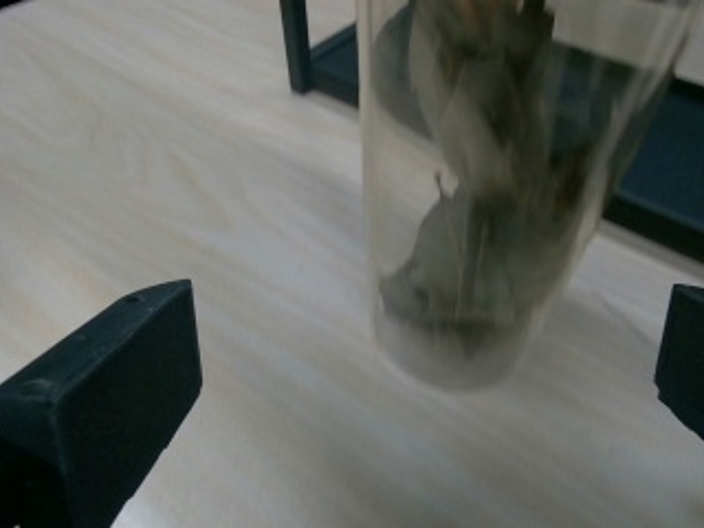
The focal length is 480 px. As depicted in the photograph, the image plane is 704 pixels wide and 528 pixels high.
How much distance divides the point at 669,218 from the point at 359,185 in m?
0.14

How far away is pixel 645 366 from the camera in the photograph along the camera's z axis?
0.553 feet

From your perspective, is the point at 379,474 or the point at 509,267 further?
the point at 379,474

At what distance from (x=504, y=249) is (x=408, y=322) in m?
0.04

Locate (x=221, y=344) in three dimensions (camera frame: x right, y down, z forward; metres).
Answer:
(-0.049, 0.030, 0.184)

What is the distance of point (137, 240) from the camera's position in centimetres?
21.9

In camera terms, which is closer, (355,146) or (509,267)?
(509,267)

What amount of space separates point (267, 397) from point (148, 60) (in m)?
0.25

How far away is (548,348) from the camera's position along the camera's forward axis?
175mm

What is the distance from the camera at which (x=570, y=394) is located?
0.16m

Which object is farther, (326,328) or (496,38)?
(326,328)

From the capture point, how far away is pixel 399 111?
0.354 ft

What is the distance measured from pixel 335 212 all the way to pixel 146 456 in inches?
6.39

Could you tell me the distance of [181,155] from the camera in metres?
0.25

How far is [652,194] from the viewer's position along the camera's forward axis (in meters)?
0.20

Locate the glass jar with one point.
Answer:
(491,199)

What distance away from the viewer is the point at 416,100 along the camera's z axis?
0.338 ft

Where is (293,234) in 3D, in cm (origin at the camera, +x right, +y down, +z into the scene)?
(-2.6, -1.3, 21.6)
